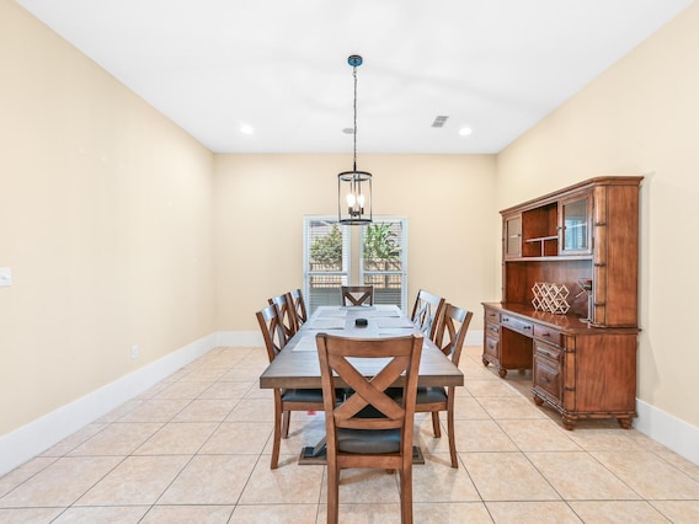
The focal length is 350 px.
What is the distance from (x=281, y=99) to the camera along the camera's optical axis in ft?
11.6

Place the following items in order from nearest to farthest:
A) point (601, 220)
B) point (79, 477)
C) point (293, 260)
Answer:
point (79, 477)
point (601, 220)
point (293, 260)

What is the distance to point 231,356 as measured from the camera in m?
4.82

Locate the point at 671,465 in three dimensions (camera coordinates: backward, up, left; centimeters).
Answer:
(-217, -130, -206)

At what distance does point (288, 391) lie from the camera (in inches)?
88.8

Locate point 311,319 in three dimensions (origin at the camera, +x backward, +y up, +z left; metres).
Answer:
(-3.23, -0.53, 0.34)

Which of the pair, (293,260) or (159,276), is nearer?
(159,276)

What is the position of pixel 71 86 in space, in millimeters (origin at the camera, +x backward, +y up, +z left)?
(-2759, 1353, 2136)

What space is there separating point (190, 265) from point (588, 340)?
14.6 feet

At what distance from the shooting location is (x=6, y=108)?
2261 mm

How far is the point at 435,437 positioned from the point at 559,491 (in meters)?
0.83

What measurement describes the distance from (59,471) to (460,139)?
5037 millimetres

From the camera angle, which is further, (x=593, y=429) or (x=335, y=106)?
(x=335, y=106)

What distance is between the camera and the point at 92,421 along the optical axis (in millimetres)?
2918

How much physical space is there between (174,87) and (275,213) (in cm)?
220

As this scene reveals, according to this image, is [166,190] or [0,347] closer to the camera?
[0,347]

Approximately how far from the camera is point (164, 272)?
4022 millimetres

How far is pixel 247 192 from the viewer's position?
531cm

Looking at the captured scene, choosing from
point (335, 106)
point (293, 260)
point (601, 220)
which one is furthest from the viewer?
point (293, 260)

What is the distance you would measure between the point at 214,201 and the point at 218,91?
2.16 m

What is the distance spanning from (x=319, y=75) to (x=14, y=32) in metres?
2.05

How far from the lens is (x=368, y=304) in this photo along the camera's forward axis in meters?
4.66

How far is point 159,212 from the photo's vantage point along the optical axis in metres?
3.94
